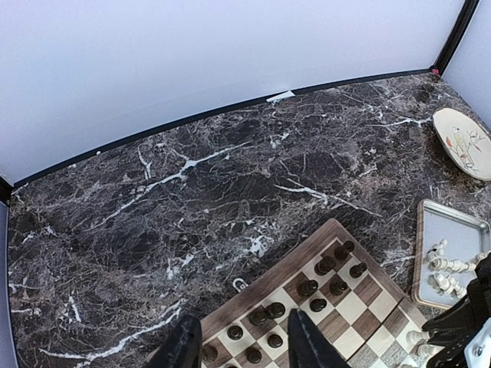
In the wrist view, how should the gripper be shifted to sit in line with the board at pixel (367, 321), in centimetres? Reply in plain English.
Needs 14.7 centimetres right and 16.2 centimetres down to point at the board at pixel (367, 321).
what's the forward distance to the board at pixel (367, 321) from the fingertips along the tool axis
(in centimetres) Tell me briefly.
About 10.6 centimetres along the axis.
